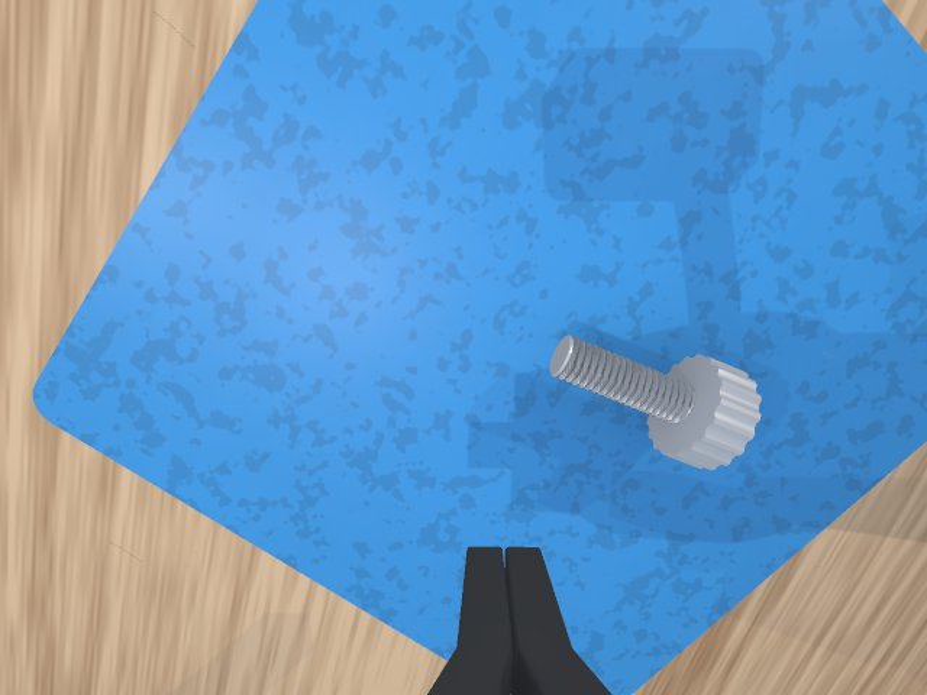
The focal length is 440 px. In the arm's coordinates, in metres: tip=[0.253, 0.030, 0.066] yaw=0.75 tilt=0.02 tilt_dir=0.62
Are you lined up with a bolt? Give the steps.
Bolt: at (687, 409)
Where the gripper would land: (486, 452)
Gap right in the image ≈ 0.067 m
Gap up in the image ≈ 0.031 m
Image right, in the arm's axes = (cos(yaw), sin(yaw)) = (cos(0.75), sin(0.75)) = (0.732, 0.682)
Image up, in the arm's axes = (-sin(yaw), cos(yaw)) = (-0.682, 0.732)
Move = gap right × image right + gap up × image up = 0.067 × (0.732, 0.682) + 0.031 × (-0.682, 0.732) = (0.028, 0.068) m
Target = tip + move = (0.253, 0.030) + (0.028, 0.068) = (0.281, 0.098) m
Distance to move = √(0.028² + 0.068²) = 0.074 m
Lined up (within 0.02 m)? 0.074 ≥ 0.02, so no
